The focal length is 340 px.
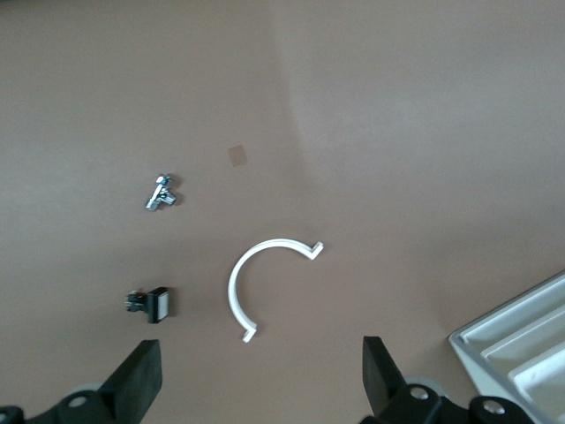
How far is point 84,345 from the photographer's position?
1.838ft

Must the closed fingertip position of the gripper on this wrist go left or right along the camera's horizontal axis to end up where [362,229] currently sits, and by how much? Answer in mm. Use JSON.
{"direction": "right", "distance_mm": 135}

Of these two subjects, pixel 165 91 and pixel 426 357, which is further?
pixel 426 357

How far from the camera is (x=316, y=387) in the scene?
579 millimetres

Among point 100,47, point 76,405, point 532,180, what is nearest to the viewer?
point 76,405

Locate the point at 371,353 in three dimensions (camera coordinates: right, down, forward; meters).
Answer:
(0.034, 0.054, 0.133)

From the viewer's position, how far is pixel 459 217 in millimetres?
555

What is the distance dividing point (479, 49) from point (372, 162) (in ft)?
0.790

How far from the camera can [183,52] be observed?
517mm

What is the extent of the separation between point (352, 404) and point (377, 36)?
0.602m

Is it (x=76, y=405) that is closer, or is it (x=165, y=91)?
(x=76, y=405)

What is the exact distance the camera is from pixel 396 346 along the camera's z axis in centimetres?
57.5

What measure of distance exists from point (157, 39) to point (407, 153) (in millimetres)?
423

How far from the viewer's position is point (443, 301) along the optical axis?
56.9 cm

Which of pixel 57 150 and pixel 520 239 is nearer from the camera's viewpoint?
pixel 57 150

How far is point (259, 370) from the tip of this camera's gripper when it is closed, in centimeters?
45.5

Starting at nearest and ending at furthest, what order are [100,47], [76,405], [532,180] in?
[76,405] < [100,47] < [532,180]

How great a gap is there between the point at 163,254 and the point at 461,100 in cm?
53.2

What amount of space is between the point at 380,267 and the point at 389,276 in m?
0.023

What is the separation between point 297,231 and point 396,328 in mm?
235

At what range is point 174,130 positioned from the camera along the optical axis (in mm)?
528

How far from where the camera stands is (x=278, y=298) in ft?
1.840

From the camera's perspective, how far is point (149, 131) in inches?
20.78

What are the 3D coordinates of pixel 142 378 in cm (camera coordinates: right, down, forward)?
(-5.5, 6.3, 13.1)

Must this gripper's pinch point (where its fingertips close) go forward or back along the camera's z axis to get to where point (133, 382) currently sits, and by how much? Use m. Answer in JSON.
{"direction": "back", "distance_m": 0.040}

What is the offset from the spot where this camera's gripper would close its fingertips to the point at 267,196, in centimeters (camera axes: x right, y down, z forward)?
(-1.7, -9.3, 37.9)

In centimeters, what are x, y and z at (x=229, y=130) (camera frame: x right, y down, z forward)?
(-8.6, -13.3, 53.1)
